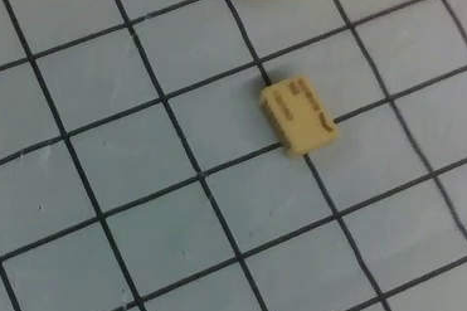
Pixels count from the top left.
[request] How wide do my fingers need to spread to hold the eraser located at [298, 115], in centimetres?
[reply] 2.5
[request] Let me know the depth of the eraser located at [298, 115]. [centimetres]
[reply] 35.8
